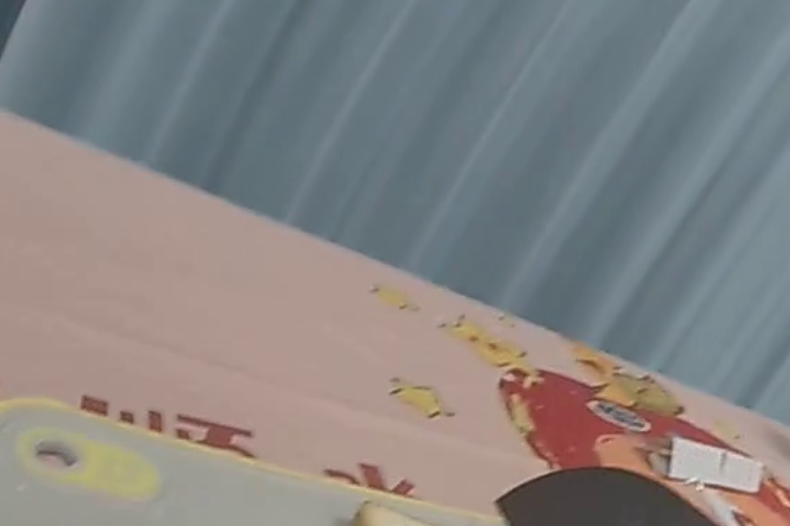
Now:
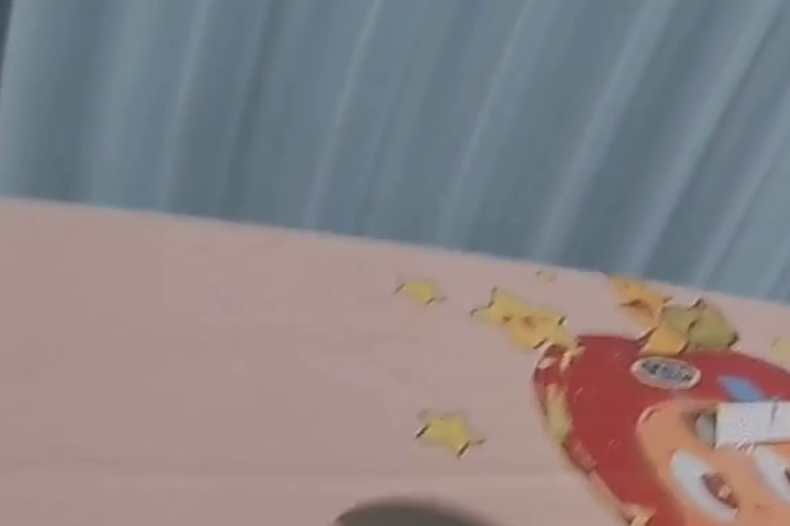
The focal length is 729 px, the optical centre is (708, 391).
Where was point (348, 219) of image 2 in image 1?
hidden
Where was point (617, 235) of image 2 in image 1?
[567, 325]
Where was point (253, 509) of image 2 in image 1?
[227, 396]
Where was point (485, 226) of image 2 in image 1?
hidden
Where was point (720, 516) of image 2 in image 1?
out of view
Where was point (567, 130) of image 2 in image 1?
[524, 229]
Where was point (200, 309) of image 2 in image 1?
[194, 244]
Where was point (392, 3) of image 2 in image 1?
[384, 75]
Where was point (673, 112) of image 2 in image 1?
[624, 229]
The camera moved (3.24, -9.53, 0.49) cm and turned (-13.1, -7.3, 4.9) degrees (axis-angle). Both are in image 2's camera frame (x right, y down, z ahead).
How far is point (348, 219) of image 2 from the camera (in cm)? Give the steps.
Same point in image 1: hidden, so can't triangulate
Estimated depth ≈ 98.3 cm
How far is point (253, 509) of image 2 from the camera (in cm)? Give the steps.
Same point in image 1: (227, 396)
Lens distortion: too large to triangulate
Estimated depth ≈ 27.5 cm
